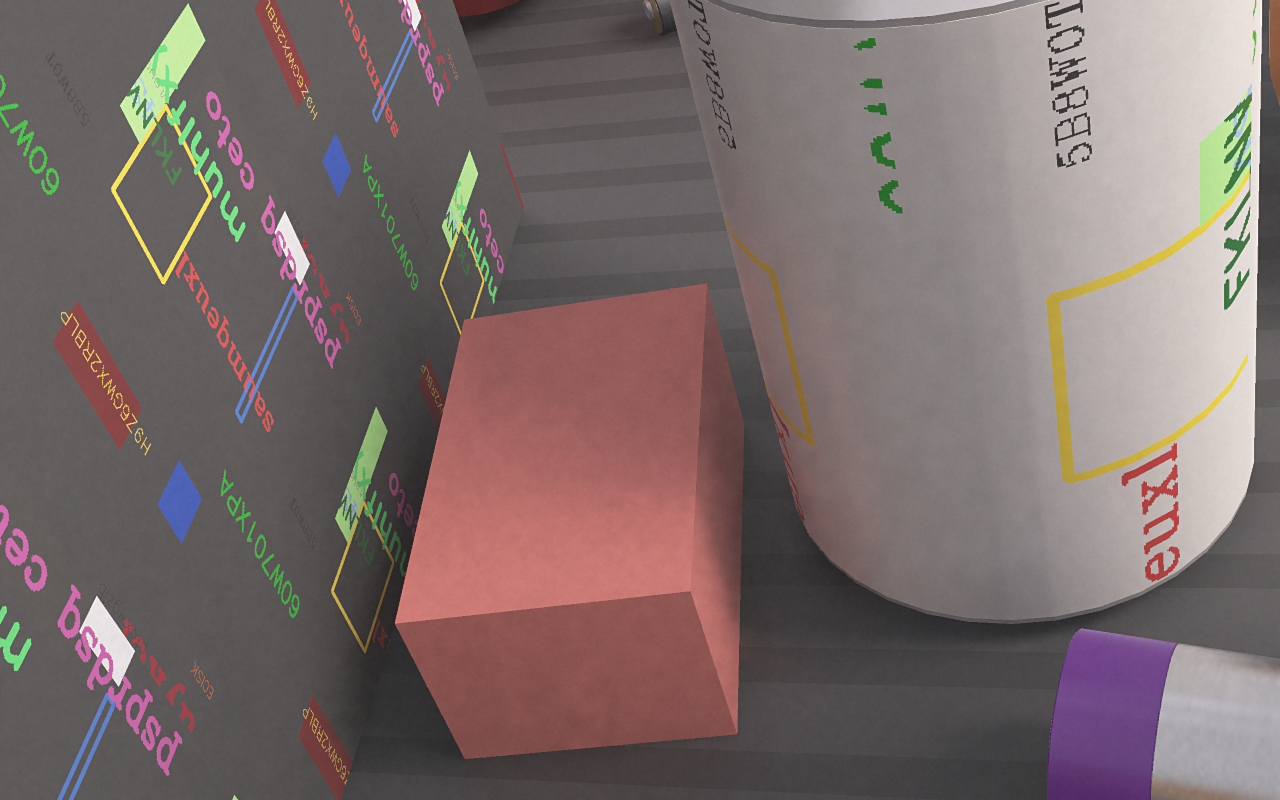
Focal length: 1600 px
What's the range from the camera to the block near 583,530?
approximately 23.2 cm
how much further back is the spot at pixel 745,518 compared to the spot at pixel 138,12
approximately 6.2 cm
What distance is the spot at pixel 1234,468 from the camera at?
approximately 23.5 cm
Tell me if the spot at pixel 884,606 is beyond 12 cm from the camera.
yes
